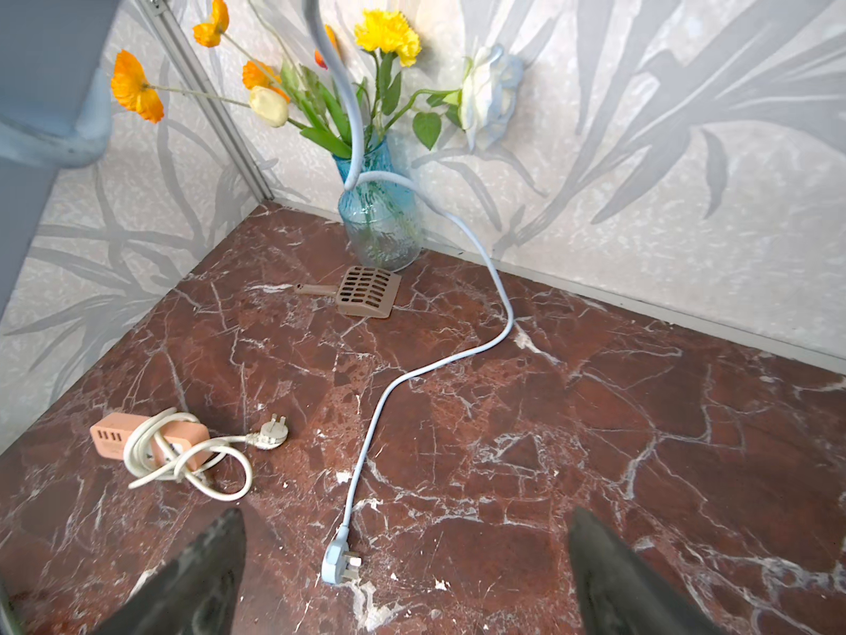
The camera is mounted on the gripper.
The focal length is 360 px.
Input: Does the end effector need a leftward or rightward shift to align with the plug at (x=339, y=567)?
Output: Left.
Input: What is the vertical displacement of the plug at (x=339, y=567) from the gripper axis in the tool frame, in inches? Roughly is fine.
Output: 12 in down.
